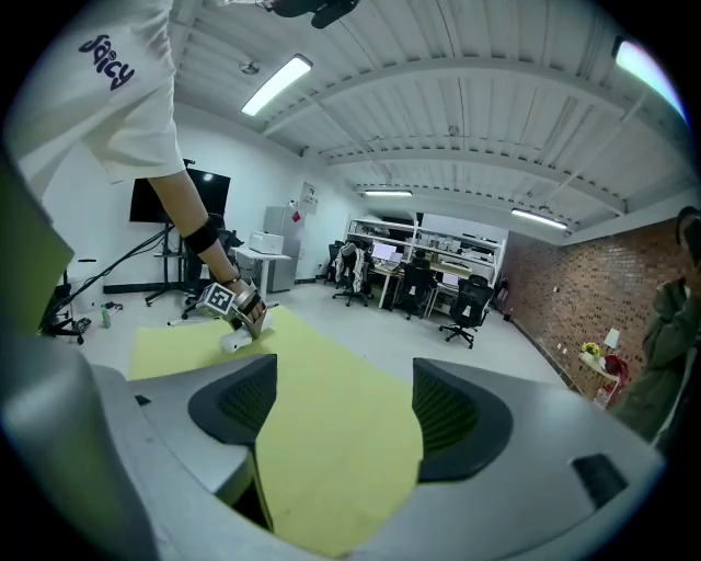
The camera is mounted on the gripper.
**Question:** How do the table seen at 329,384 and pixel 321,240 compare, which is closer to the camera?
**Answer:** The table seen at 329,384

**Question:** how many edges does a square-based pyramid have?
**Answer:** 8 edges

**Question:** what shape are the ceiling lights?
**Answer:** They're long, narrow rectangular strips.

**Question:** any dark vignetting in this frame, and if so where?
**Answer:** Yes, in the corners

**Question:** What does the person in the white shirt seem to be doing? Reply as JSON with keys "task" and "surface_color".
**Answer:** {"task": "handling a small white object on the work surface", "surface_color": "yellow"}

